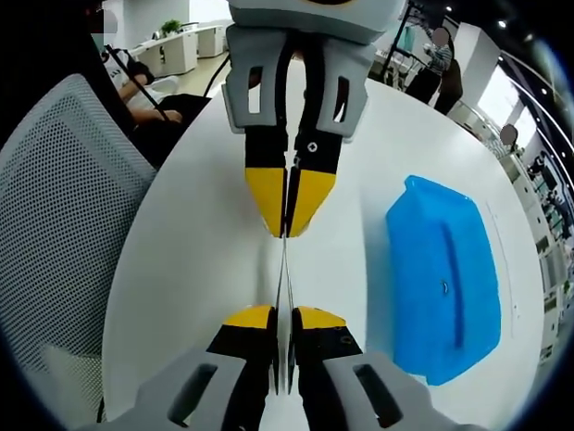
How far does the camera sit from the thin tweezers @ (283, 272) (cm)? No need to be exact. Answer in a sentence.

The range from the camera to the thin tweezers @ (283, 272) is 14 cm.

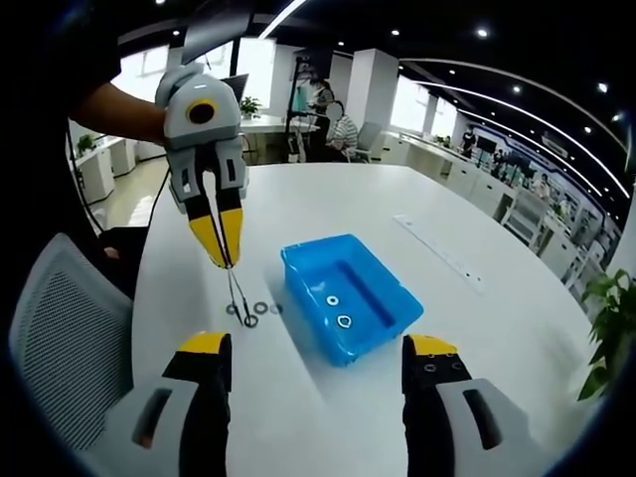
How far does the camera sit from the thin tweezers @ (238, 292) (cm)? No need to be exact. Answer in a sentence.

The range from the camera to the thin tweezers @ (238, 292) is 27 cm.

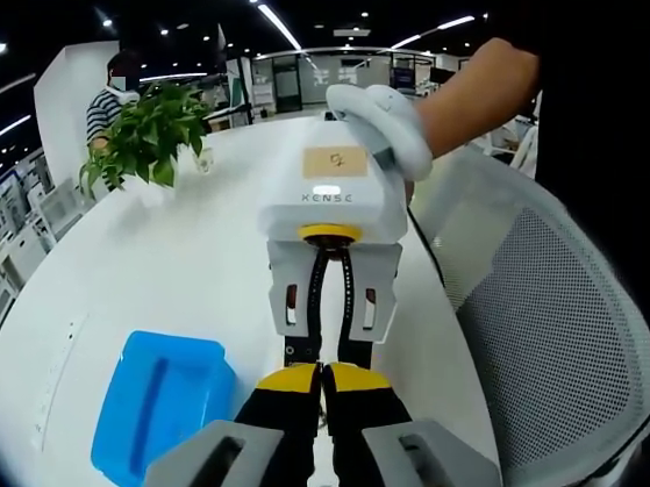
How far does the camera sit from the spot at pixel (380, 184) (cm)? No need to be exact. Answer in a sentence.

The range from the camera to the spot at pixel (380, 184) is 9 cm.

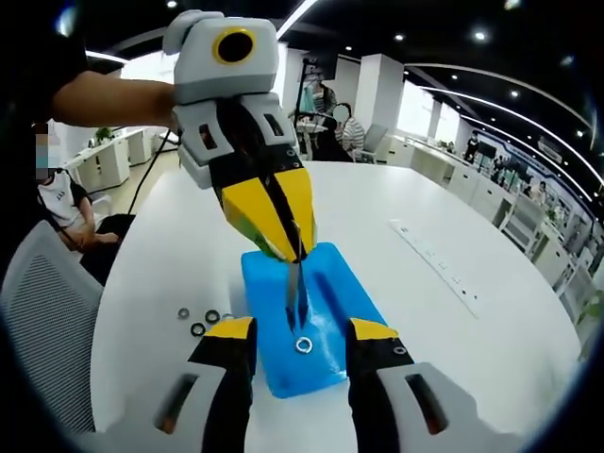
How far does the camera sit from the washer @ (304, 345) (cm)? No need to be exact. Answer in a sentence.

The range from the camera to the washer @ (304, 345) is 19 cm.

